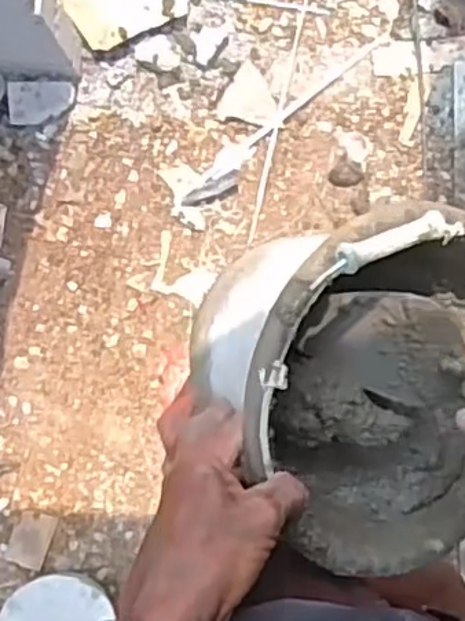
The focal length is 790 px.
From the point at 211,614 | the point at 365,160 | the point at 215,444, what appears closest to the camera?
the point at 211,614

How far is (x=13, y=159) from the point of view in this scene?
1.462 metres

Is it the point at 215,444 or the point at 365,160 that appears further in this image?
the point at 365,160

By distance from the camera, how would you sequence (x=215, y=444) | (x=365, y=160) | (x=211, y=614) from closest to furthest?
(x=211, y=614) → (x=215, y=444) → (x=365, y=160)

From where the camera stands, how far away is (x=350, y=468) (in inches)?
25.98

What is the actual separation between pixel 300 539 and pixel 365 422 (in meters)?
0.116

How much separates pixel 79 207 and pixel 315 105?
0.478 metres

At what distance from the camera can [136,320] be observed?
143.6cm

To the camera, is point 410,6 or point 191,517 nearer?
point 191,517

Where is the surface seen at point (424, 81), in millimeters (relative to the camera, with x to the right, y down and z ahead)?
(365, -434, 1462)

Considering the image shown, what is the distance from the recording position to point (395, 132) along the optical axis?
1463mm

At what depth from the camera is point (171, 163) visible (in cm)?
146.5

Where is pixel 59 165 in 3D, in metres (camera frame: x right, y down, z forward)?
(-0.311, -0.264, 1.459)

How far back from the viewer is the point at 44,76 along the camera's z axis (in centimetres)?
144.2

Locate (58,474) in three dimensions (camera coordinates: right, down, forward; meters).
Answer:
(-0.300, 0.283, 1.424)

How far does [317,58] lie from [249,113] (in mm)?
169

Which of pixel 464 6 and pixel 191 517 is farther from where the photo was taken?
pixel 464 6

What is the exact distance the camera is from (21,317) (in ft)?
4.723

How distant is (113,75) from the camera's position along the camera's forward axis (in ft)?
4.805

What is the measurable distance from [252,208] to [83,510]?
0.608 m

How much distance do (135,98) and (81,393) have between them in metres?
0.545

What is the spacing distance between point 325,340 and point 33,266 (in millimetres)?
951

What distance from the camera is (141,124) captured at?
57.87 inches
